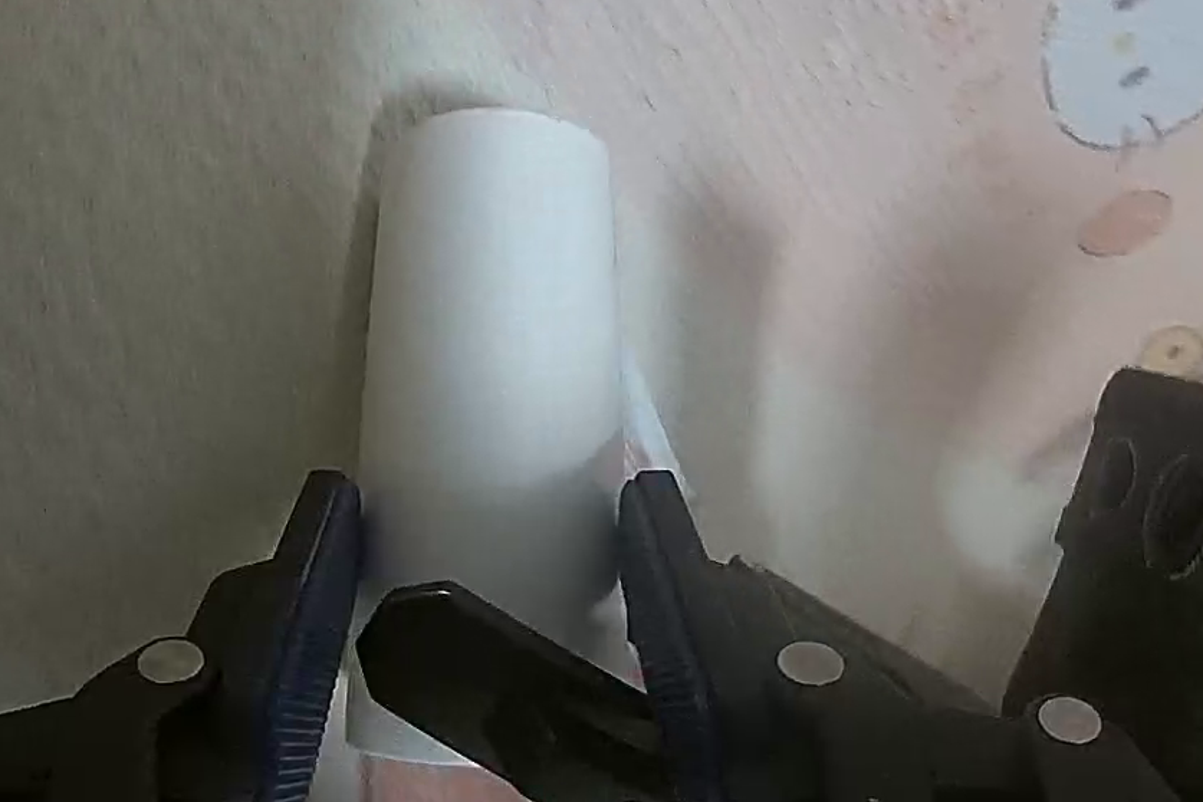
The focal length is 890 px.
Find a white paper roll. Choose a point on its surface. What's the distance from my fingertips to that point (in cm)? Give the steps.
Where the fingertips would meet: pixel (506, 500), depth ≈ 13.1 cm
White paper roll: pixel (492, 387), depth ≈ 12.3 cm
Ahead = object depth - fingertip depth = 12.3 - 13.1 = -0.8 cm
Right of the fingertips ≈ -0.2 cm
Down from the fingertips ≈ -1.8 cm
Straight-line distance = √(ahead² + right² + down²) = √((-0.8)² + (-0.2)² + (-1.8)²) = 2.0 cm
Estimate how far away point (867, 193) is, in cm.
30.0
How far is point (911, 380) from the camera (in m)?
0.40
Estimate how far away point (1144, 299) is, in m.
0.45
